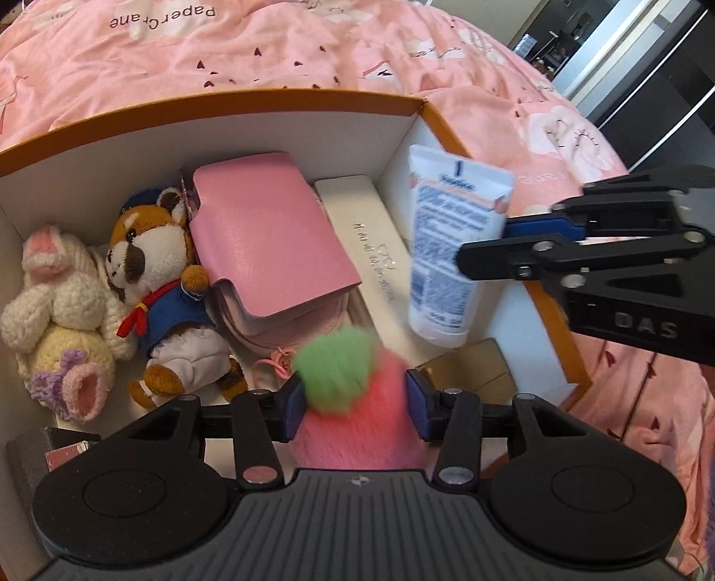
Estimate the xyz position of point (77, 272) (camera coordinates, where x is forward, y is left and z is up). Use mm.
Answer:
(127, 146, 13)

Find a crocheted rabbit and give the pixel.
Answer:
(58,304)

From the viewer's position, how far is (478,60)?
0.576 m

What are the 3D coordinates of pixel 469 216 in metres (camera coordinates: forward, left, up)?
(0.146, -0.051, 0.038)

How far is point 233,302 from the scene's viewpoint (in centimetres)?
17.0

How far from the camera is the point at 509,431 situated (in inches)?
3.46

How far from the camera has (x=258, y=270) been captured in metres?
0.168

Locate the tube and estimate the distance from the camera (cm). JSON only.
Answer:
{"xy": [447, 250], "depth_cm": 16.2}

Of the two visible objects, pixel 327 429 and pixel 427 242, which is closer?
pixel 327 429

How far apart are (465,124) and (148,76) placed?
0.356 meters

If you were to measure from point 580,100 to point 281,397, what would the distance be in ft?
7.583

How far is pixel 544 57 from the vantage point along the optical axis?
2.977m

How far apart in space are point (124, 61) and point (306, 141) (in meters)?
0.323

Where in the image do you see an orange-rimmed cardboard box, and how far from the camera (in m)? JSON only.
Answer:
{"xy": [267, 96], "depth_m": 0.157}

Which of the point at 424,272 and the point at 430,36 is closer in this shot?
the point at 424,272

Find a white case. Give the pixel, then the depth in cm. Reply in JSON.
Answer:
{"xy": [370, 241], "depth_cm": 24.4}

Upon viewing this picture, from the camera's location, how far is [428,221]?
0.163 m

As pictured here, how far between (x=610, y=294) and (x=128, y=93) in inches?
14.15

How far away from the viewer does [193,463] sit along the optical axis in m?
0.058

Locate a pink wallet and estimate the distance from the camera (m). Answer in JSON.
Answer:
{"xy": [267, 241], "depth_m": 0.177}

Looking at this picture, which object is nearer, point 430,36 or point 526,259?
point 526,259

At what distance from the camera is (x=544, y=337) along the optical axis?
0.175m

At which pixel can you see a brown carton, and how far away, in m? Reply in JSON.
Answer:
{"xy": [478, 366], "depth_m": 0.198}
